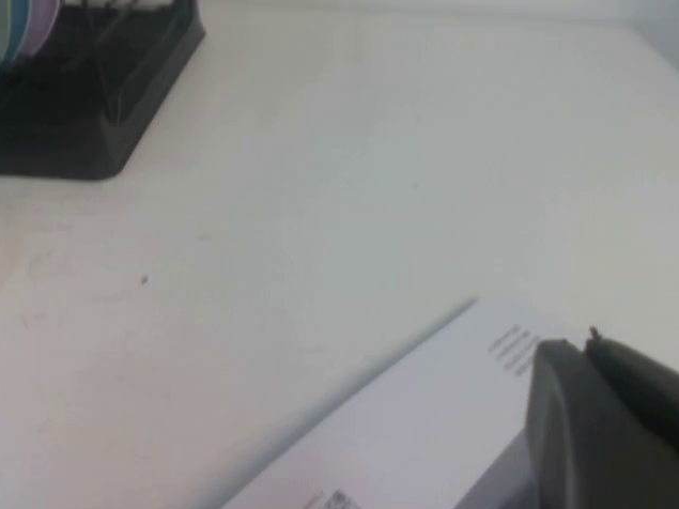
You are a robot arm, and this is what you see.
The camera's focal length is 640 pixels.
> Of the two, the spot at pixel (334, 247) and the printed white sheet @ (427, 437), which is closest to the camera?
The printed white sheet @ (427, 437)
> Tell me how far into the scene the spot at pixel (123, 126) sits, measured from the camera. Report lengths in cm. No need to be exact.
43 cm
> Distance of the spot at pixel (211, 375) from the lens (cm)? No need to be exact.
28 cm
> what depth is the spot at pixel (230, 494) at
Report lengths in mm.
239 mm
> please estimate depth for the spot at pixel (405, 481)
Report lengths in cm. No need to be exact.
24 cm
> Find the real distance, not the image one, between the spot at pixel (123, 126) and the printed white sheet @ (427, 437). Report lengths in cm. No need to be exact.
29 cm
